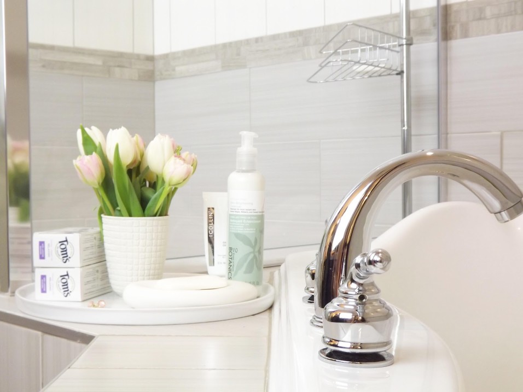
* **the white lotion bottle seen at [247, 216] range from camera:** 1.023 m.
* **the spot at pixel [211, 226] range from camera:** 1.105 m.
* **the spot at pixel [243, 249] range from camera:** 1.035 m.
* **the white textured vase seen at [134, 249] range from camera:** 1.024 m.
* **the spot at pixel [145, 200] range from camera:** 1.055 m.
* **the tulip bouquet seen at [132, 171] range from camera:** 1.061 m.
